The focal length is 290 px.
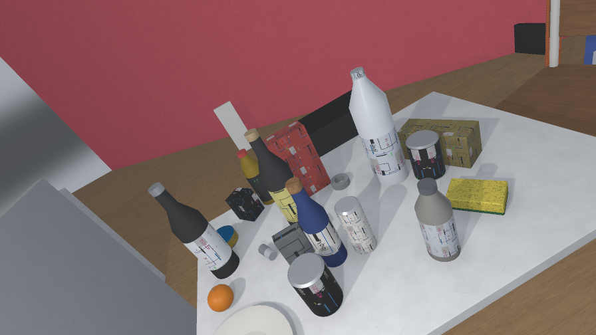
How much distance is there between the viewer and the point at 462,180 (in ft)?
2.084

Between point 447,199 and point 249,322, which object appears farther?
point 249,322

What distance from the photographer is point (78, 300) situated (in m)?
0.705

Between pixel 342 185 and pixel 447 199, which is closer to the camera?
pixel 447 199

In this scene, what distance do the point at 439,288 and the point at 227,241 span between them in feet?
1.794

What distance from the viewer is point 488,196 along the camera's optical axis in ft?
1.892

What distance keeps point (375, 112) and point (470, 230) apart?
308 mm

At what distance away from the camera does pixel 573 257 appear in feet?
3.432

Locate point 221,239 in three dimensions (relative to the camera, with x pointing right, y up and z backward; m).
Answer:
(-0.196, -0.185, -0.742)

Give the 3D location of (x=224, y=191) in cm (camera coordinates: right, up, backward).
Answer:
(-64.7, -21.4, -255.6)

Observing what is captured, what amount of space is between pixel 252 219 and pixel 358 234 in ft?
1.294

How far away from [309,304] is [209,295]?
254 millimetres

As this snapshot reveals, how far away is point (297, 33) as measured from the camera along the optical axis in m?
2.628

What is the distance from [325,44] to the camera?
8.617ft

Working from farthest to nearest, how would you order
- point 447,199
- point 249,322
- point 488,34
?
point 488,34, point 249,322, point 447,199

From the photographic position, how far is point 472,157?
2.258 ft

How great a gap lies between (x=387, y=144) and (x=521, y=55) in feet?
7.512

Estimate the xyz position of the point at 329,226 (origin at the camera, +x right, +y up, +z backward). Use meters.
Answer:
(0.065, -0.122, -0.593)

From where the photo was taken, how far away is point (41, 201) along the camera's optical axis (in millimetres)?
762

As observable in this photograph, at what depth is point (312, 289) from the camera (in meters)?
0.509

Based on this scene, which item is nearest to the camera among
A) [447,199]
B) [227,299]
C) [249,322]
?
[447,199]

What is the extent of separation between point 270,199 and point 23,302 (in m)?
0.601
